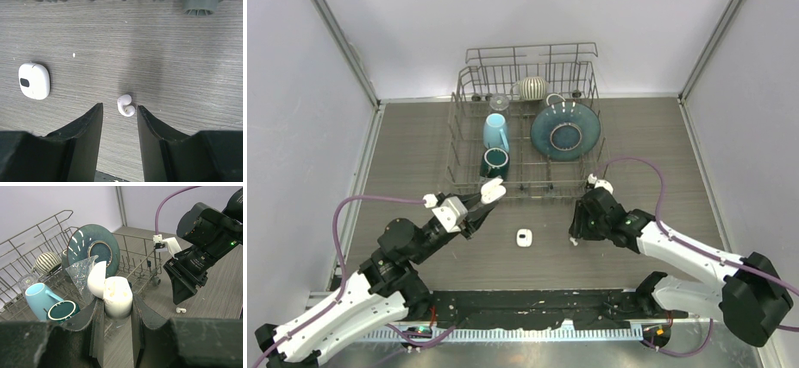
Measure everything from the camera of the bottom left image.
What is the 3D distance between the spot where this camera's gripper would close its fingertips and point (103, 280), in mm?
34

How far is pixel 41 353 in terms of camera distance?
32 millimetres

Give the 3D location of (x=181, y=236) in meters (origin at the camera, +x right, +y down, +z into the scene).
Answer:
(0.116, -0.081, 0.291)

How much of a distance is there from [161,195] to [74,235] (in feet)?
1.75

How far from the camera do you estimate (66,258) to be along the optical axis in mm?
552

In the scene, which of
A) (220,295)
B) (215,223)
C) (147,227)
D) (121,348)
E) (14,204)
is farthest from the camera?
(147,227)

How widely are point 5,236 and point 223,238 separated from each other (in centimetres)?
68.1

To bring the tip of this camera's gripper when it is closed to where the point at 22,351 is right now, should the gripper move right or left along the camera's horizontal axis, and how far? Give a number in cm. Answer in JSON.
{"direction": "left", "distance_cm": 1.7}

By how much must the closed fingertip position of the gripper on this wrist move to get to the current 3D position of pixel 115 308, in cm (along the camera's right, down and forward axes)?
(-0.1, 0.5, -3.6)

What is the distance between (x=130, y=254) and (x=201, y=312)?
399 millimetres

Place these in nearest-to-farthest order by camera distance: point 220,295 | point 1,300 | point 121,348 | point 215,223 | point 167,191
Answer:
point 215,223
point 121,348
point 220,295
point 1,300
point 167,191

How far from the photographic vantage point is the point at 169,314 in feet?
1.45

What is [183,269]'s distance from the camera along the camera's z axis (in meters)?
0.34

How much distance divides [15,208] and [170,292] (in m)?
0.64

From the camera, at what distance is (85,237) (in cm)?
46.8

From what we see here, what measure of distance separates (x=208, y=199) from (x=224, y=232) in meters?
0.46

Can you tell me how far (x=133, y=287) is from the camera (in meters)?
0.55

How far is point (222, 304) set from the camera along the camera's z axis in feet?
1.43

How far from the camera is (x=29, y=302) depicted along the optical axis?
1.382ft

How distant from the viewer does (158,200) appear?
77.0cm

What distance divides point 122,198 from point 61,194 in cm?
38.2

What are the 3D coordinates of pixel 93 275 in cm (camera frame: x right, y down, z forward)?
(-2.3, -0.2, 12.2)

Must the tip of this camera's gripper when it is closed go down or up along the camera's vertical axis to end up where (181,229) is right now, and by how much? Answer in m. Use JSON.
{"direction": "up", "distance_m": 0.114}

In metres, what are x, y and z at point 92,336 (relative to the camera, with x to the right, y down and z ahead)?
(-0.014, 0.027, 0.068)

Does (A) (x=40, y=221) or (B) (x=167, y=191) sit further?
(B) (x=167, y=191)

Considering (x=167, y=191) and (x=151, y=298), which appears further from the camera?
(x=167, y=191)

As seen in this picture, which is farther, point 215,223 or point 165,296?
point 165,296
